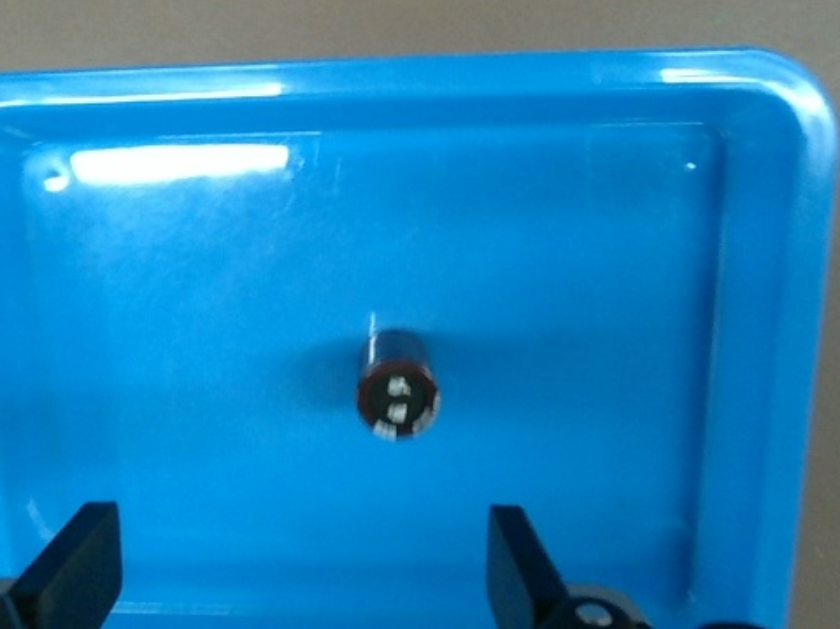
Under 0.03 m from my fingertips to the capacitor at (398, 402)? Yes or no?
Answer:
no
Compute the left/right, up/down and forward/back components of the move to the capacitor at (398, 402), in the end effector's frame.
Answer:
right: 0.027 m, then up: 0.022 m, then forward: 0.056 m
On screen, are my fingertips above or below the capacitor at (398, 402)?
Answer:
below
